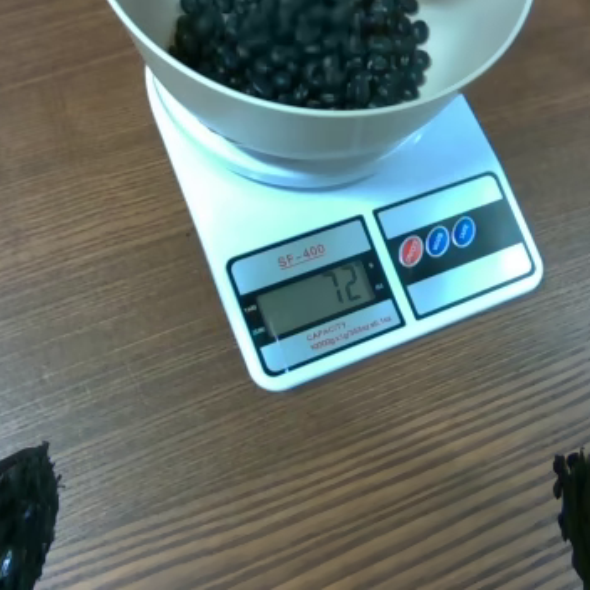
To reach the bowl at (475, 14), the scale at (356, 263) would have to move horizontally in the image, toward the right.
Relative to the display, the bowl at (475, 14) is on the right in the image.
Toward the bowl at (475, 14), the display must move in the image in this vertical direction: up.
